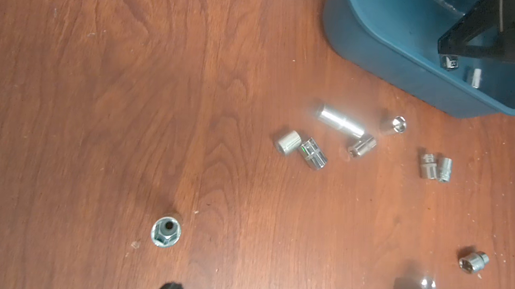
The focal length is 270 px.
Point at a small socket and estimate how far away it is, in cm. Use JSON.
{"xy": [366, 143], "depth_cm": 26.1}
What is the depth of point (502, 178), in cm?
33.9
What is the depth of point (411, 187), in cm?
28.9
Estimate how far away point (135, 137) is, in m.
0.208
